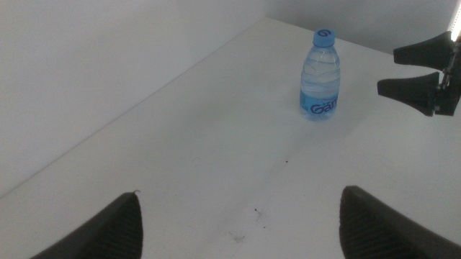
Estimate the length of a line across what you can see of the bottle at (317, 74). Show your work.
Real span ≈ 5.9 cm
Opposite edges: (301, 74), (339, 75)
Span in the image = sqrt((339 - 301)^2 + (75 - 74)^2) = 38 px
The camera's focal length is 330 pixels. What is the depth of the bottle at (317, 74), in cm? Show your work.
Distance from the camera = focal length * real span / span in the image = 330 * 5.9 / 38 = 51.2 cm
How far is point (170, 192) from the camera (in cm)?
53.6
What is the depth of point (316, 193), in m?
0.49
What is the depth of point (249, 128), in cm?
60.8
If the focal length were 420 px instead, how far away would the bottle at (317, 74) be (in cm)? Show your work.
Distance from the camera = focal length * real span / span in the image = 420 * 5.9 / 38 = 65.2 cm
